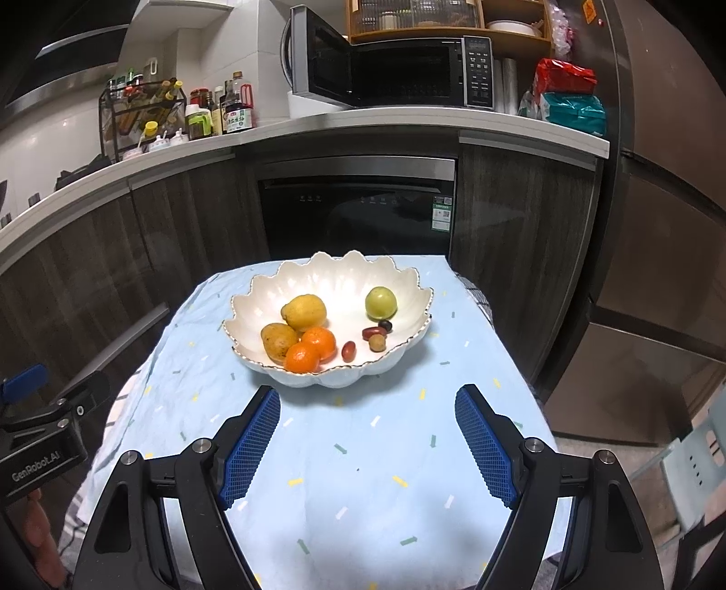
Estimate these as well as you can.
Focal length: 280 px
The breadth of the green fruit near (381, 304) is about 0.046 m.
The estimated depth of the white scalloped ceramic bowl near (344, 281) from the camera is 0.477 m.
Measured from the camera, the green fruit near (381, 304) is 0.403 m away.
